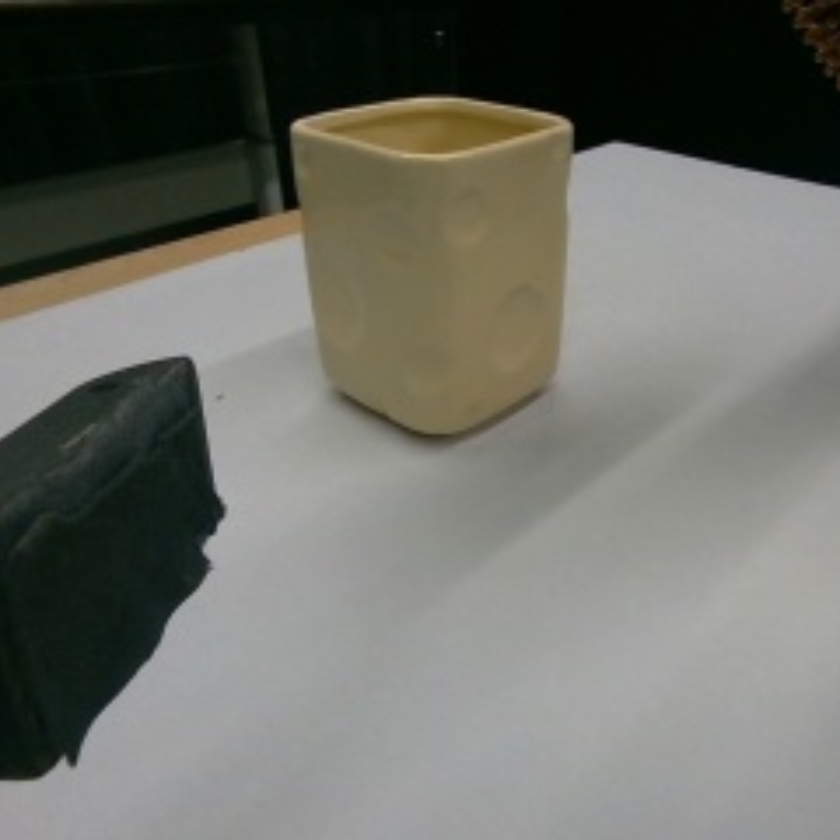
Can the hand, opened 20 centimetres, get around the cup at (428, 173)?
Yes.
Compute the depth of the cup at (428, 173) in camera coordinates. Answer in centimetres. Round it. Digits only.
23
